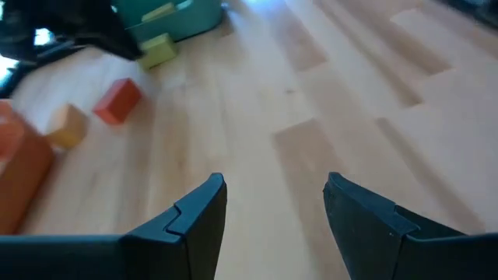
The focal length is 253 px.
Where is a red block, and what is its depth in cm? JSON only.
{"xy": [118, 101], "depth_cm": 33.7}
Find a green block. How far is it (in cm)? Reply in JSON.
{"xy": [158, 51], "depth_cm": 39.8}
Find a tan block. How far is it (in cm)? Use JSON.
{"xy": [67, 127], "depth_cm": 33.1}
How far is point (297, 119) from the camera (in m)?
0.251
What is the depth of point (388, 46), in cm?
27.5
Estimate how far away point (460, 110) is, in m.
0.204
